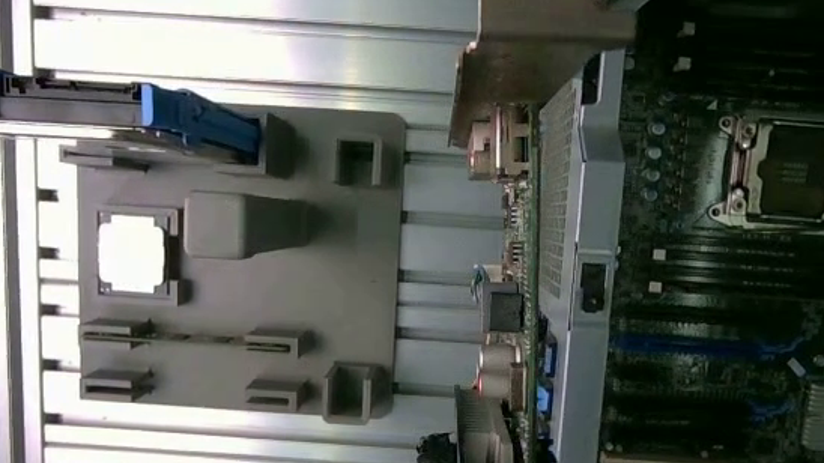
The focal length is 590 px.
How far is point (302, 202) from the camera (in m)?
0.39
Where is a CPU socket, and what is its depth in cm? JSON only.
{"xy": [796, 166], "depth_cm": 37.1}
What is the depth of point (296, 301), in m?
0.41
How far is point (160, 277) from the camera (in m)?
0.39
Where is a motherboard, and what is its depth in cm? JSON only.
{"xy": [773, 357], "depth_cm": 38.6}
